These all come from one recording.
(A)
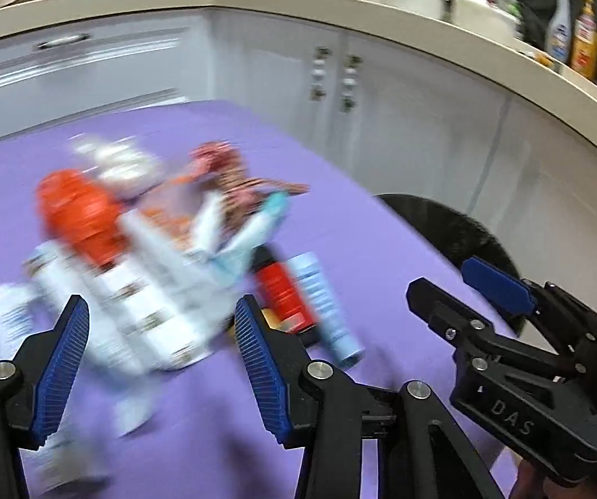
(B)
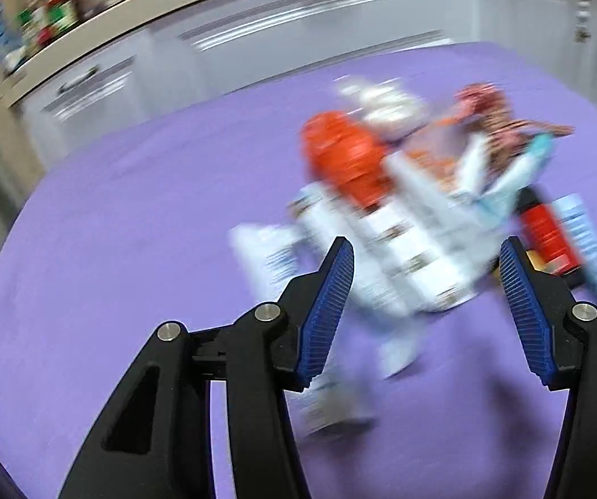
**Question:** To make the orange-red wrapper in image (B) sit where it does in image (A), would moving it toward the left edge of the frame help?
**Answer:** Yes.

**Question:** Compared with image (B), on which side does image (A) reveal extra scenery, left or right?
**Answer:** Right.

